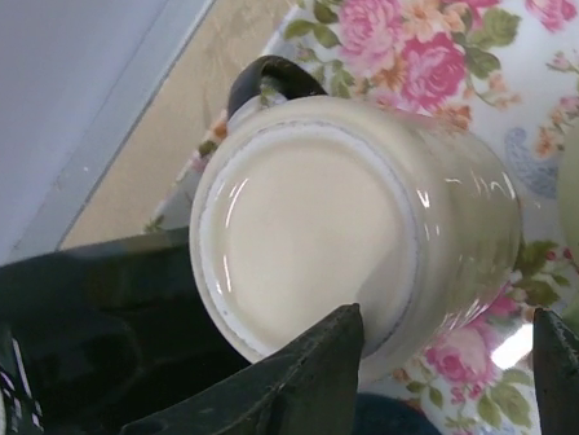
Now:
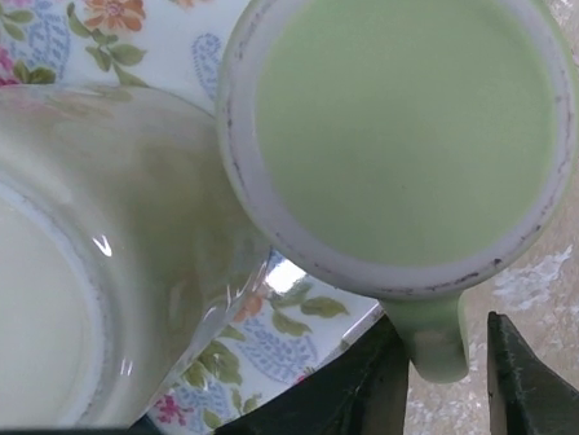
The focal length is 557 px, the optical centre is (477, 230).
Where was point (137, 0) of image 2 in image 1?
[466, 107]
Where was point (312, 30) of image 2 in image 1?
out of view
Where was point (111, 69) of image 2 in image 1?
hidden
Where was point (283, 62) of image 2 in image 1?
out of view
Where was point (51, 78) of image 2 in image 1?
hidden
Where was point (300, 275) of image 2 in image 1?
out of view
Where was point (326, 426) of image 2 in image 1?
on the gripper
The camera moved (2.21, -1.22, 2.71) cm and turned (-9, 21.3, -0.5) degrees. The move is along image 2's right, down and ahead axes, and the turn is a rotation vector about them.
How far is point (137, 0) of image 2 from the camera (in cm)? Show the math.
Match in image 1: (466, 107)
Lens distortion: small
Without the rotation = (466, 107) rotated by (9, -21.3, 0.5) degrees = (242, -6)
Disparity in x = 242 - 137 = 105 px
Pixels from centre = 242 - 477 = -235 px
Depth = (focal length * move right - pixels from centre * move ahead) / disparity = (557 * 2.21 - (-235) * 2.71) / 105 = (1230.97 - (-636.85)) / 105 = 1867.82 / 105 = 17.8 cm
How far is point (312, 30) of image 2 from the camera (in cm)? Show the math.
Match in image 1: out of view, so can't triangulate
Depth by eye ~ 8.2 cm
